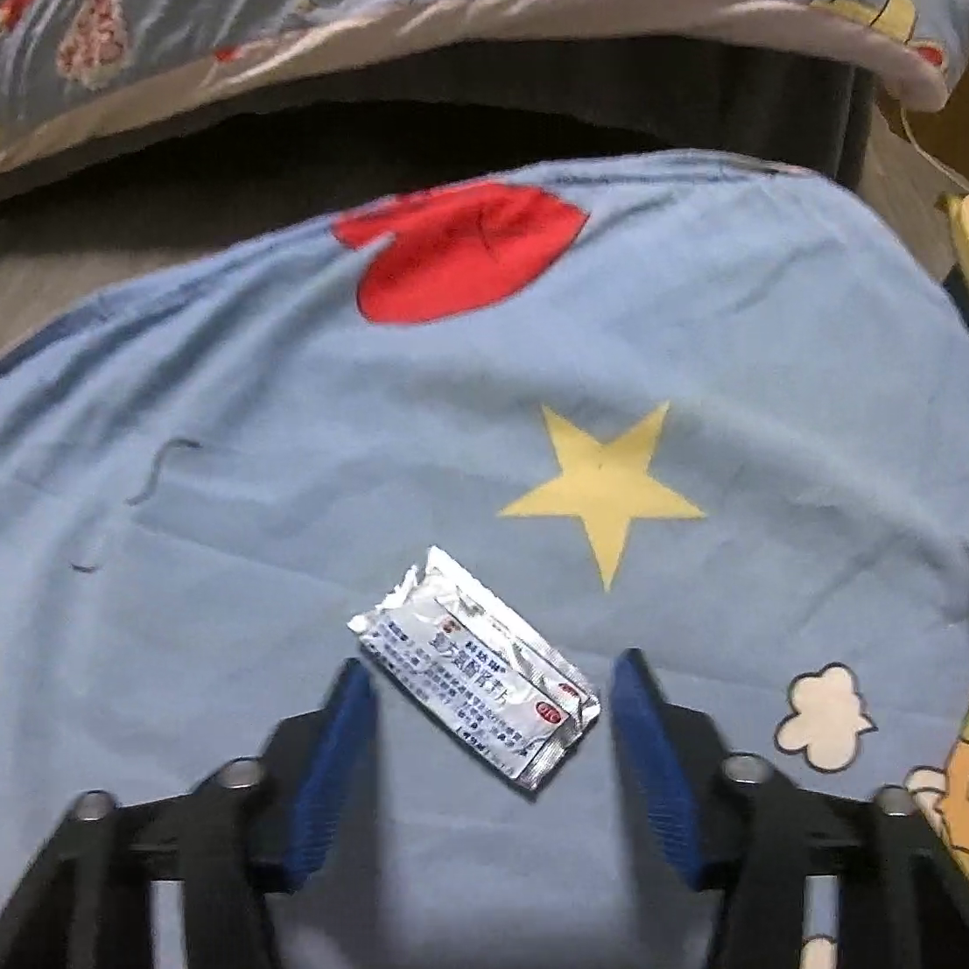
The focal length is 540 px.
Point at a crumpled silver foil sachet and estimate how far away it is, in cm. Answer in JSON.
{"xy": [472, 656], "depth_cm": 12.6}
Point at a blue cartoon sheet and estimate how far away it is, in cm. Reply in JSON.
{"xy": [284, 446], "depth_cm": 14.6}
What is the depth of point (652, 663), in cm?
12.8
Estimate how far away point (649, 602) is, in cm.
13.4
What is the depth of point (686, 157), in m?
0.19
